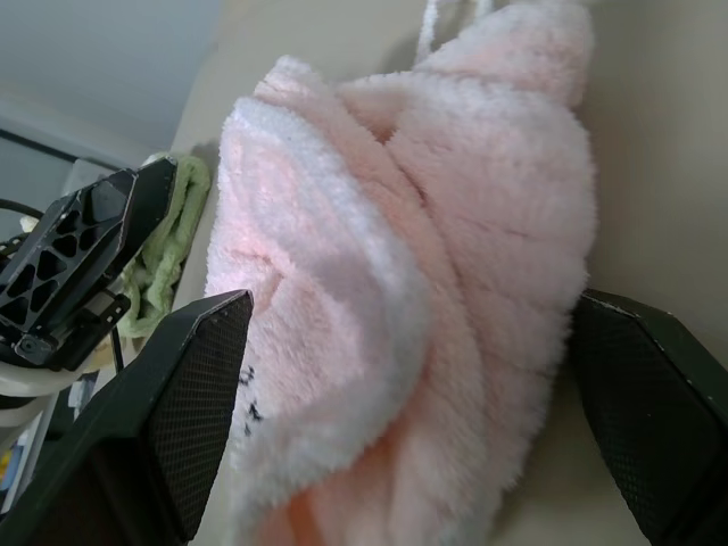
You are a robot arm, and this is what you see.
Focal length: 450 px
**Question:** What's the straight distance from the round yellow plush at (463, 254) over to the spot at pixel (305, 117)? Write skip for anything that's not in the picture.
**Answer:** skip

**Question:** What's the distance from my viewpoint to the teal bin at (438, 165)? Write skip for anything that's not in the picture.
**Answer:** skip

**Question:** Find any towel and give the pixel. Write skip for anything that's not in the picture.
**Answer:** (432, 205)

